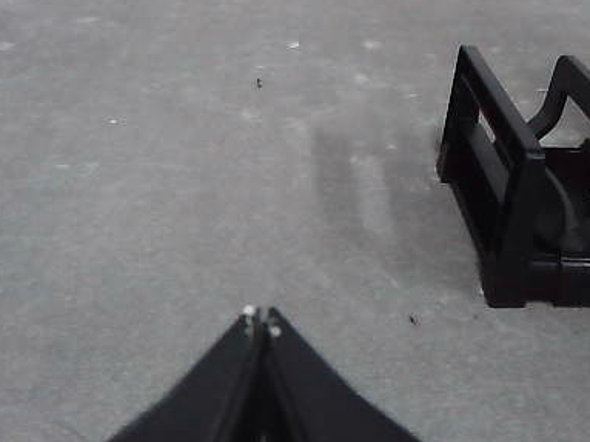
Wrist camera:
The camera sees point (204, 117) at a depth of 46 cm.
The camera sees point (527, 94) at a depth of 51 cm.
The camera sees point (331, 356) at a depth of 29 cm.
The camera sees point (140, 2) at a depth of 65 cm.
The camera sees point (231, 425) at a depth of 9 cm.
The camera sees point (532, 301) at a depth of 32 cm.
